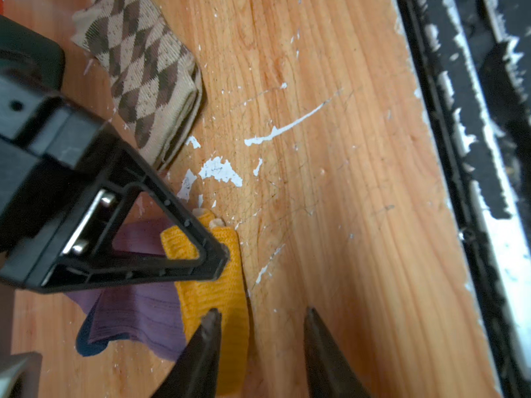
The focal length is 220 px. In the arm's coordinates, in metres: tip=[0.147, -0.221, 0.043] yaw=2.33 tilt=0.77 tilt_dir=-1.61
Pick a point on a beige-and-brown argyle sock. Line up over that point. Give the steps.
Beige-and-brown argyle sock: pixel (124, 32)
Spot straight below the gripper: (289, 296)
Gap right in the image ~ -0.152 m
Gap up in the image ~ 0.191 m
Image right, in the arm's axes = (cos(yaw), sin(yaw)) = (cos(2.33), sin(2.33)) = (-0.688, 0.725)
Image up, in the arm's axes = (-sin(yaw), cos(yaw)) = (-0.725, -0.688)
Move = gap right * image right + gap up * image up = -0.152 * (-0.688, 0.725) + 0.191 * (-0.725, -0.688) = (-0.034, -0.242) m
Target = tip + move = (0.147, -0.221) + (-0.034, -0.242) = (0.113, -0.463) m
Length of the move = sqrt((-0.034)**2 + (-0.242)**2) = 0.244 m
Already lined up (within 0.02 m)? 0.244 >= 0.02, so no
